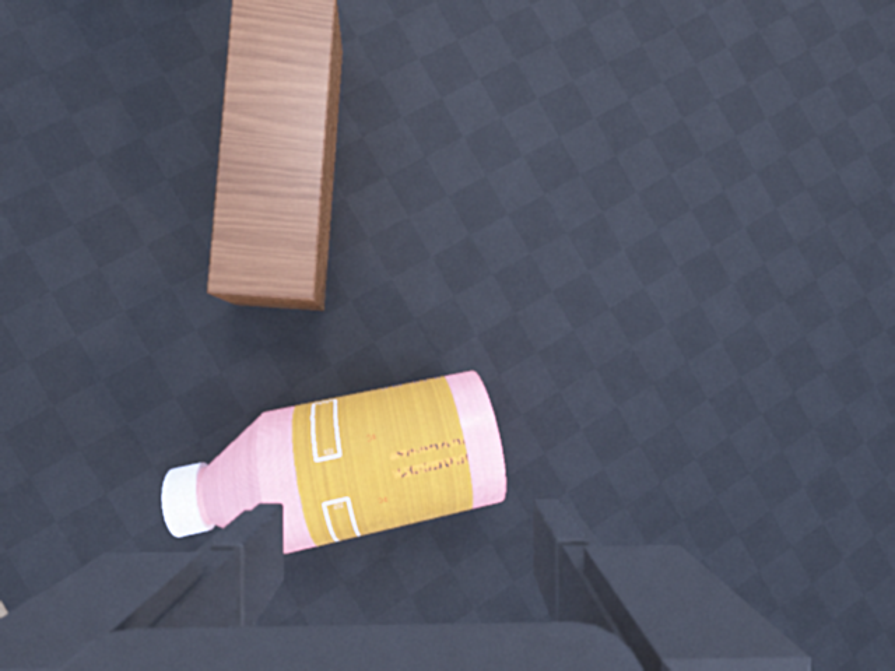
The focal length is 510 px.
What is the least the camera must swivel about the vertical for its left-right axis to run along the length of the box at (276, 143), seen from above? 87 degrees
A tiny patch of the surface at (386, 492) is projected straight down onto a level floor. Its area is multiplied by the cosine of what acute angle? 17 degrees
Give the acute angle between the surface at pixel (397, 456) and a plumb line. 82 degrees
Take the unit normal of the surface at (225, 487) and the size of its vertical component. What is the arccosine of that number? 37 degrees
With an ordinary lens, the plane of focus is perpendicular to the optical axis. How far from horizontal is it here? 9 degrees
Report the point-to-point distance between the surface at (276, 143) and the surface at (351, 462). 5.8 inches
